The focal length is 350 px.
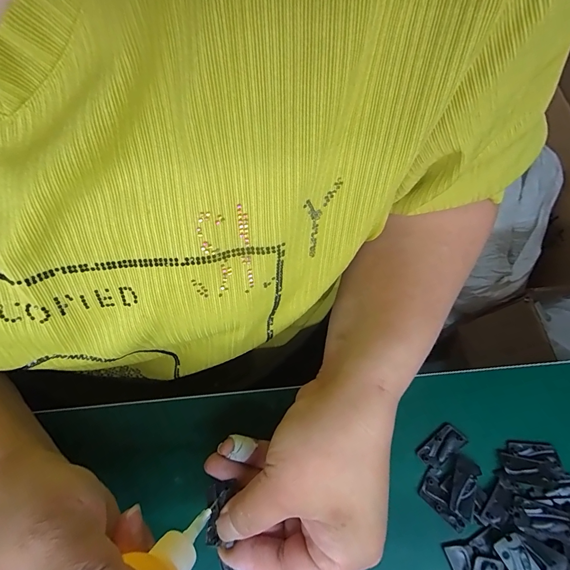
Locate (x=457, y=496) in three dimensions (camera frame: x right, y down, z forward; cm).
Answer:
(11.2, 13.7, 22.7)

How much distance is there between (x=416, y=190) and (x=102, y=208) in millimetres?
166

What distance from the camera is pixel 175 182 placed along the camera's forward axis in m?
0.148

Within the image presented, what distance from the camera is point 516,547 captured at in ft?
0.699

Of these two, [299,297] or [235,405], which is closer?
[299,297]

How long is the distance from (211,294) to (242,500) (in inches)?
4.27

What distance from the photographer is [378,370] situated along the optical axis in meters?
0.187

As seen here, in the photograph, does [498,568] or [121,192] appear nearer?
[121,192]

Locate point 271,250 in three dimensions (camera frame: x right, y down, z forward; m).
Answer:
(-0.007, -0.016, 0.166)

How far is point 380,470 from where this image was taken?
0.569 feet

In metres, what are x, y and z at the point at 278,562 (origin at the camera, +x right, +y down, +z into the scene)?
(-0.004, 0.146, 0.185)

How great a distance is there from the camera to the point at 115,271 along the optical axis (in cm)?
16.4

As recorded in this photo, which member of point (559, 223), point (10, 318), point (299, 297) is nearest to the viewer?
point (10, 318)

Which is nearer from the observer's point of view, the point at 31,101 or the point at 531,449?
the point at 31,101

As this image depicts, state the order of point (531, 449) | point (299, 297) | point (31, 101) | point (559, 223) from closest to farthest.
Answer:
point (31, 101)
point (299, 297)
point (531, 449)
point (559, 223)

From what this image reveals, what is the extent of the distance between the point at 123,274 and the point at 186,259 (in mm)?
32

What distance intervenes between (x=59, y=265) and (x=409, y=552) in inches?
10.24

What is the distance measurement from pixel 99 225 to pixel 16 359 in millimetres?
90

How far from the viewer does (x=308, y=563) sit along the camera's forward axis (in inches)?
6.89

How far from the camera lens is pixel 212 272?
0.168 metres

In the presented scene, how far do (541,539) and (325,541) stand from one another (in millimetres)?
151

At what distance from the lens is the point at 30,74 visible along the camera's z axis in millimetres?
128

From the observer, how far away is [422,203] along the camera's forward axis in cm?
20.8
